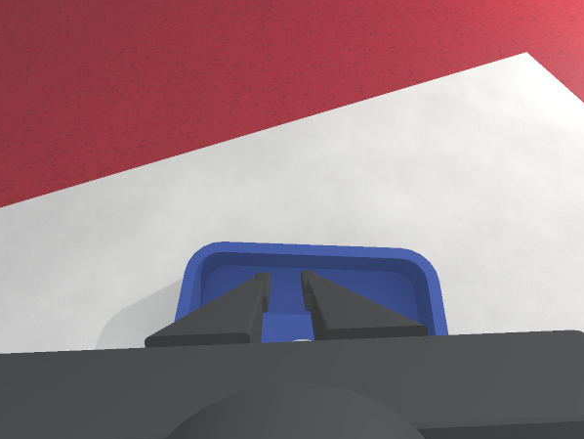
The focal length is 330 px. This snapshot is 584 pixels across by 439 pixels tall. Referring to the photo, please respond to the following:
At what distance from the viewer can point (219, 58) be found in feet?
0.93

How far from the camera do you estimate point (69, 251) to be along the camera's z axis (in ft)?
0.66

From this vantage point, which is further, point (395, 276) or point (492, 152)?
point (492, 152)

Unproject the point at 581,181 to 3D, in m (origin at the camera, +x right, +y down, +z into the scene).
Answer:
(0.192, -0.025, 0.221)

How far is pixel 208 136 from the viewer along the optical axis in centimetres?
24.4

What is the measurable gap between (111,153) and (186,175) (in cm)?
6.0

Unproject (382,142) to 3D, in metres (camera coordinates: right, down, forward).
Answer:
(0.065, -0.055, 0.238)

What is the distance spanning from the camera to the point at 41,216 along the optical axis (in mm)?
213

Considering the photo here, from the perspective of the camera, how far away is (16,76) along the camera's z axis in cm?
27.7

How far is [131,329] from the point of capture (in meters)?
0.18

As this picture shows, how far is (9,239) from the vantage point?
206 mm

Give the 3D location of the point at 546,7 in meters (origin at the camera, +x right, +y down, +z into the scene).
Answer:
(0.240, -0.200, 0.314)

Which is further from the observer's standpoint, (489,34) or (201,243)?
(489,34)

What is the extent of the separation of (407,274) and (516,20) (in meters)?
0.28

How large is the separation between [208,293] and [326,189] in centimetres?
9.9

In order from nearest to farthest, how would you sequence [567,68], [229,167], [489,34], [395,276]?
1. [395,276]
2. [229,167]
3. [567,68]
4. [489,34]

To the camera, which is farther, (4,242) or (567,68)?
(567,68)

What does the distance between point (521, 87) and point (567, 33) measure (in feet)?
0.30

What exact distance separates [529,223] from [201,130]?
22.8 cm

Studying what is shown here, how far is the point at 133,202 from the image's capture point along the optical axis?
0.712ft

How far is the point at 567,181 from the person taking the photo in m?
0.22

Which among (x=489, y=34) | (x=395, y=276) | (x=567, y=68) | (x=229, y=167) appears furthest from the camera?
(x=489, y=34)

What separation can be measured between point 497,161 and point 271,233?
16.3 centimetres
